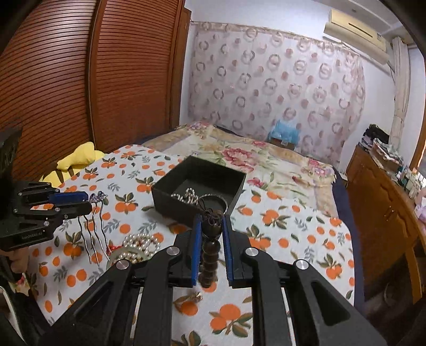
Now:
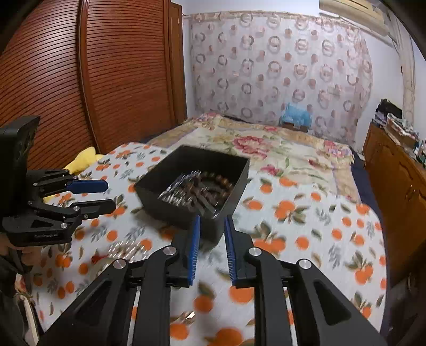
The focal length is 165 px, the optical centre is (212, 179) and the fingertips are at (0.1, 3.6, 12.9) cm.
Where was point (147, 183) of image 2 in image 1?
[161, 185]
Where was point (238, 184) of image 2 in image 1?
[237, 194]
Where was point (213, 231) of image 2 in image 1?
[211, 229]
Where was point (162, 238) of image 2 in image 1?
[172, 233]
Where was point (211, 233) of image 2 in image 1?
[208, 230]
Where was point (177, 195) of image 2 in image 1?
[185, 198]
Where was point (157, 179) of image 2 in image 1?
[169, 183]
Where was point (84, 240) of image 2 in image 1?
[96, 231]
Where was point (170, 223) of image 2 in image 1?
[178, 221]
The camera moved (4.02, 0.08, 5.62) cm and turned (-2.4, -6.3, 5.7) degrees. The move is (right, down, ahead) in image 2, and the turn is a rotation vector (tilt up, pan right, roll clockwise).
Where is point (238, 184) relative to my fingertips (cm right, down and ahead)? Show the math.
In image 1: (237, 194)
Lens distortion: small
Corrected for the turn = (237, 194) rotated by (2.4, 6.3, -5.7) degrees = (257, 184)
Shift in x = 257 - 238 = 19 px
Pixels from centre = 257 - 212 = 45 px
Depth = (focal length · move right - pixels from centre · move ahead) / shift = (165 · 4.02 - 45 · 5.62) / 19 = (663.3 - 252.9) / 19 = 410.4 / 19 = 21.6 cm
Right of the camera = (x - centre x) · depth / focal length = (238 - 212) · 21.6 / 165 = 3.4 cm
Down from the camera = (y - centre y) · depth / focal length = (184 - 179) · 21.6 / 165 = 0.7 cm
From the fingertips = (right, down, depth) - fingertips = (3.4, 0.7, 21.6) - (0.1, 3.6, 12.9) = (3.3, -2.9, 8.7) cm
Between the fingers? no
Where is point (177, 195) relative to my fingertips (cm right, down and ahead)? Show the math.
In image 1: (185, 198)
Lens distortion: small
Corrected for the turn = (185, 198) rotated by (2.4, 6.3, -5.7) degrees = (205, 193)
Shift in x = 205 - 177 = 28 px
Pixels from centre = 205 - 212 = -7 px
Depth = (focal length · move right - pixels from centre · move ahead) / shift = (165 · 4.02 - (-7) · 5.62) / 28 = (663.3 - (-39.34)) / 28 = 702.64 / 28 = 25.1 cm
Right of the camera = (x - centre x) · depth / focal length = (177 - 212) · 25.1 / 165 = -5.3 cm
Down from the camera = (y - centre y) · depth / focal length = (195 - 179) · 25.1 / 165 = 2.4 cm
From the fingertips = (right, down, depth) - fingertips = (-5.3, 2.4, 25.1) - (0.1, 3.6, 12.9) = (-5.4, -1.2, 12.2) cm
Between the fingers? no
